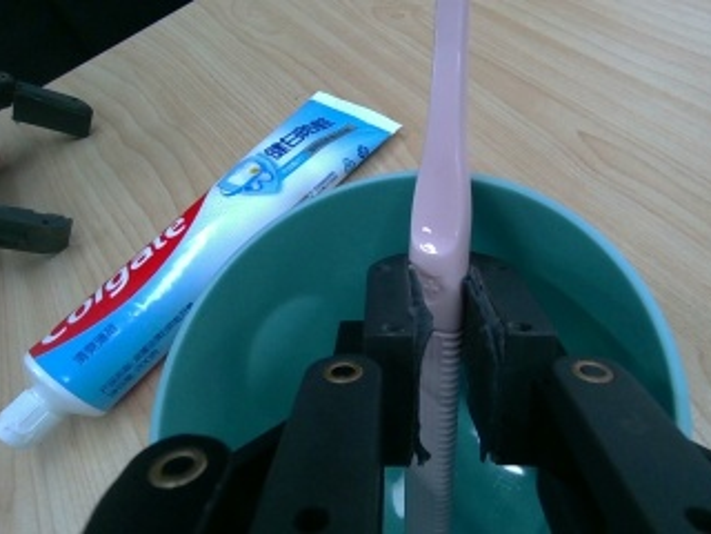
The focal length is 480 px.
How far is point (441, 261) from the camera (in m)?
0.087
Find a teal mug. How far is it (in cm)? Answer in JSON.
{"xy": [261, 334], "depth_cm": 11.3}
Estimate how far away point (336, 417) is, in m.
0.061
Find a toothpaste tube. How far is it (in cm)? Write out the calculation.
Location: (192, 254)
Endpoints: (6, 441), (353, 105)
Size in pixels = √((353 − 6)² + (441 − 105)²) = 483 px
True size ≈ 20.9 cm
Depth = focal length × true size ÷ size in pixels = 480 × 20.9 ÷ 483 = 20.8 cm
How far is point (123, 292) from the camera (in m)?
0.191
